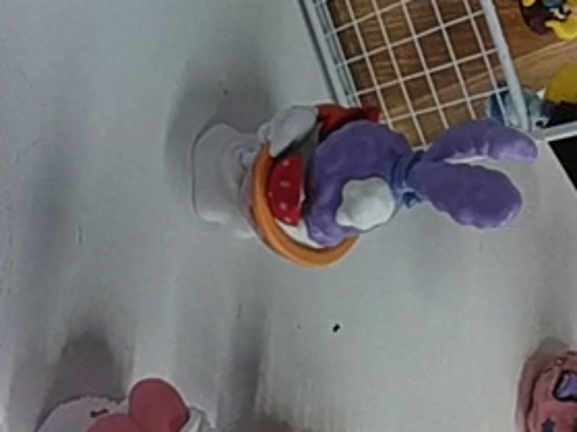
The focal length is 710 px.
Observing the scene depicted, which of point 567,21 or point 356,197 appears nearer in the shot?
point 356,197

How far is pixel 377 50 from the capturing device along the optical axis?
278 millimetres

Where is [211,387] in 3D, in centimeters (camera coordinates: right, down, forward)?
(-2.6, 6.0, 24.1)

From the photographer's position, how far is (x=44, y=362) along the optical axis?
0.208 m

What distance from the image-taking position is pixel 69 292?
0.702 ft

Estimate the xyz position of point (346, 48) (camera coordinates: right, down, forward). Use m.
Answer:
(0.023, -0.066, 0.273)

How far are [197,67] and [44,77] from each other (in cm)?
5.7

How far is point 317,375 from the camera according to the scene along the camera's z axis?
0.267 m

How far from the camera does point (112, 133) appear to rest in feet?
0.739

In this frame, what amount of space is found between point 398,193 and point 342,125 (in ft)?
0.111

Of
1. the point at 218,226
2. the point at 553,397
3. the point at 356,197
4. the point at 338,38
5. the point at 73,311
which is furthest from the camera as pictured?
the point at 553,397

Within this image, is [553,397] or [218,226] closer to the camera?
[218,226]

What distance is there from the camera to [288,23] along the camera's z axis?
10.58 inches

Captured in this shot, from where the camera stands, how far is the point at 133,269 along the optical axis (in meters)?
0.227

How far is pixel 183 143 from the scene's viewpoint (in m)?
0.240

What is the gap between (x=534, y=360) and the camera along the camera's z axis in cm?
34.4

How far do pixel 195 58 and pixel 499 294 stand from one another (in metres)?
0.187

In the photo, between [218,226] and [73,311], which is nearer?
[73,311]

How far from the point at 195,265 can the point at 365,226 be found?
0.073 meters

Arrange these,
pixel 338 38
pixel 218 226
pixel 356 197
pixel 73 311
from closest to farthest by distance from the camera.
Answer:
pixel 356 197 → pixel 73 311 → pixel 218 226 → pixel 338 38

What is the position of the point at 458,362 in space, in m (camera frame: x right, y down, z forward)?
(0.076, 0.068, 0.312)

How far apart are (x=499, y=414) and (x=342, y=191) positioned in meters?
0.192

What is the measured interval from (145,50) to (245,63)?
4.0 centimetres
